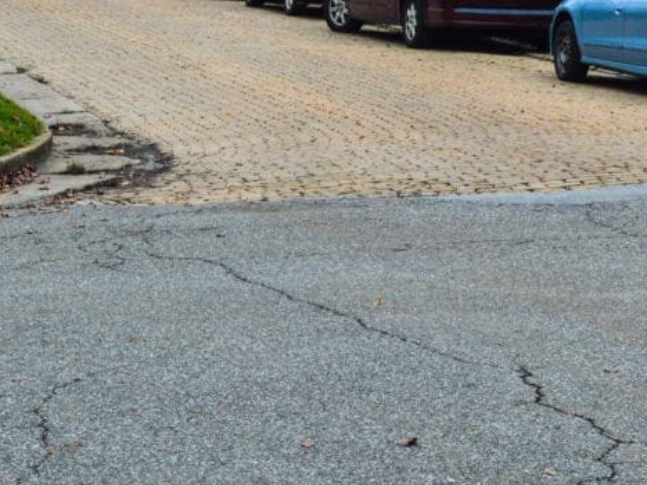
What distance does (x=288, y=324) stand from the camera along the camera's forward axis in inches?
332

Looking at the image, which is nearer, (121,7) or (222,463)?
(222,463)

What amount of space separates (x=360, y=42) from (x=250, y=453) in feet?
62.0

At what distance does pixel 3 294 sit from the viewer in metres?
9.13

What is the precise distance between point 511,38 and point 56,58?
18.6ft

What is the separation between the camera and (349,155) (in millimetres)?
14403

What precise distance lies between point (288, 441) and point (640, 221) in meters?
5.48

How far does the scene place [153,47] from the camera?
2347 centimetres

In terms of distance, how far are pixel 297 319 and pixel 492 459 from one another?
233 cm

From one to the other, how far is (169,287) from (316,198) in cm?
321

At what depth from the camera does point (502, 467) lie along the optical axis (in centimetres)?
626

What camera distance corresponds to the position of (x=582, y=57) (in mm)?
19835

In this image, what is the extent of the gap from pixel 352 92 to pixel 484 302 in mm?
9874

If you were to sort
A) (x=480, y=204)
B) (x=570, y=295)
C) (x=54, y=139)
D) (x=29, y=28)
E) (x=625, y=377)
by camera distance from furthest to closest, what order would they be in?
(x=29, y=28)
(x=54, y=139)
(x=480, y=204)
(x=570, y=295)
(x=625, y=377)

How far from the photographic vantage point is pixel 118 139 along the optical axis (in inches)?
611

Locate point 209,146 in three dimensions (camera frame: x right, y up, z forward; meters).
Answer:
(-0.89, 0.75, 15.06)

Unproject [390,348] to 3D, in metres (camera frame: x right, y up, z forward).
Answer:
(0.27, -0.44, 8.00)

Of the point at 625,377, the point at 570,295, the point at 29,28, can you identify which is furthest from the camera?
the point at 29,28

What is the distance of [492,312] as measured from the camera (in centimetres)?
879

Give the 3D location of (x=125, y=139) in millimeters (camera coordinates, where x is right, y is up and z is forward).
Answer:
(-1593, 830, 15517)

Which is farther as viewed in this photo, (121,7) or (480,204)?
(121,7)

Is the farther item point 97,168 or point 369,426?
point 97,168

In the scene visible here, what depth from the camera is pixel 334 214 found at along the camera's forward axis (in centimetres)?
1179
